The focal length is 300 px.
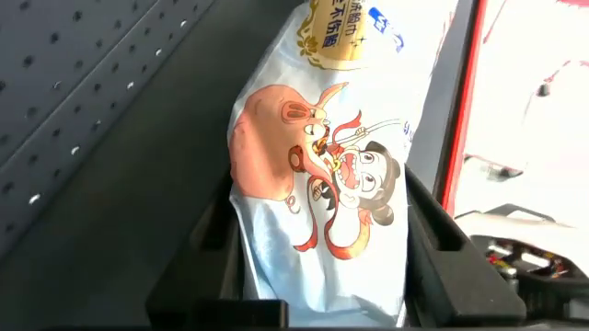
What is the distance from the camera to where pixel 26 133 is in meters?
0.216

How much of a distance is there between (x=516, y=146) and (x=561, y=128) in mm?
260

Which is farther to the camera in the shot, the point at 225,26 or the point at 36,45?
the point at 225,26

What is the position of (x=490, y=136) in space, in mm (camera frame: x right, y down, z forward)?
(833, -141, 1271)

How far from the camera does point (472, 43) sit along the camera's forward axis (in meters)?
0.299

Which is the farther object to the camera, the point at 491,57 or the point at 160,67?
the point at 491,57

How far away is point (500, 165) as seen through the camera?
3.999 ft

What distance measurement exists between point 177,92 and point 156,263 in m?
0.165

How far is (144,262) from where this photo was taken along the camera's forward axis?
23.6cm

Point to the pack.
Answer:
(321, 157)

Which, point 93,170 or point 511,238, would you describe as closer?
point 93,170

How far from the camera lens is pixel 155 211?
0.835 ft

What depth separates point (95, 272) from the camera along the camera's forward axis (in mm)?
233

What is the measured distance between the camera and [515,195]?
1193 mm

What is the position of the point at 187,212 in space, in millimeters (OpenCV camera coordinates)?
(-87, 35, 252)

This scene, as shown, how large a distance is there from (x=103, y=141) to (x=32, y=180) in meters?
0.062

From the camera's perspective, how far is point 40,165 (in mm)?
230

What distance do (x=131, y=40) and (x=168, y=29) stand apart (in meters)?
0.051
